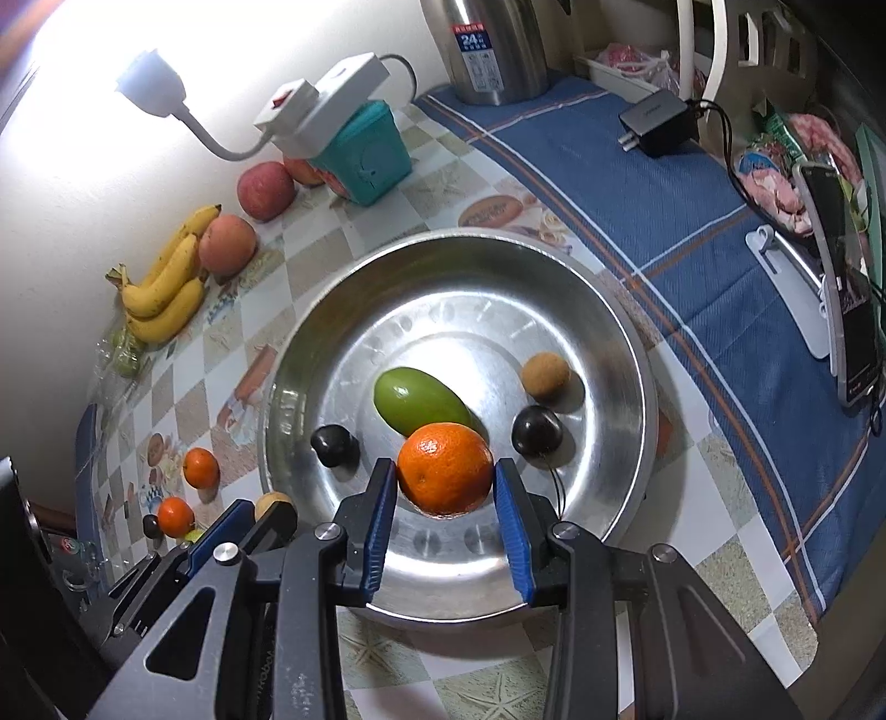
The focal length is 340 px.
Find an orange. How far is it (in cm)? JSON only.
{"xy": [444, 463], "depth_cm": 11.1}
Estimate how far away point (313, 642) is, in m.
0.042
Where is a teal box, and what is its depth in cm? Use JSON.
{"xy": [364, 161], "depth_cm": 24.9}
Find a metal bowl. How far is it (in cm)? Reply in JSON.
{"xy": [463, 306], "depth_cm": 22.1}
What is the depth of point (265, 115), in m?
0.172
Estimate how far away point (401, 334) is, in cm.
23.0
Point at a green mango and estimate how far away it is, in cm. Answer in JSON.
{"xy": [410, 398], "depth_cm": 17.6}
